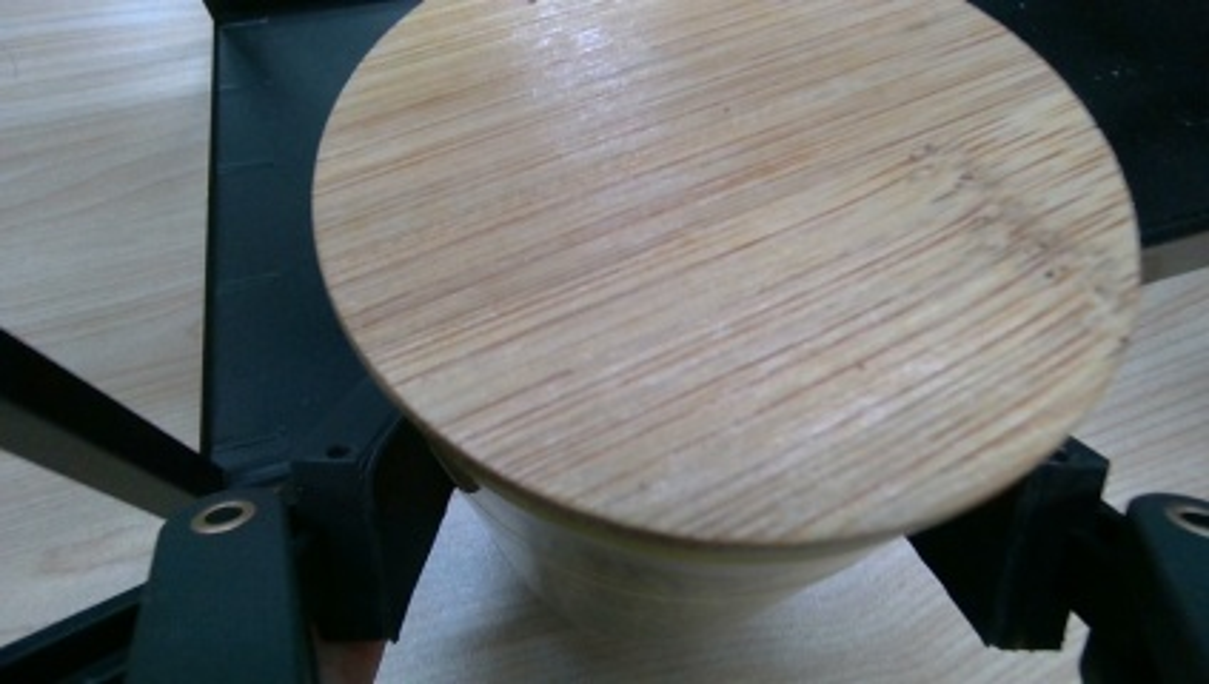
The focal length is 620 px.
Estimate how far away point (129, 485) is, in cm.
10.6
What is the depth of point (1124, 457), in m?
0.158
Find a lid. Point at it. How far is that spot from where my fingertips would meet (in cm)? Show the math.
Where the fingertips would meet: pixel (657, 383), depth ~ 11.4 cm
Lid: pixel (728, 243), depth ~ 5.7 cm
Ahead = object depth - fingertip depth = 5.7 - 11.4 = -5.7 cm
Right of the fingertips ~ 0.2 cm
Down from the fingertips ~ -1.7 cm
Distance = sqrt(ahead**2 + right**2 + down**2) = sqrt((-5.7)**2 + 0.2**2 + (-1.7)**2) = 6.0 cm
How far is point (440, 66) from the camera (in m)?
0.067
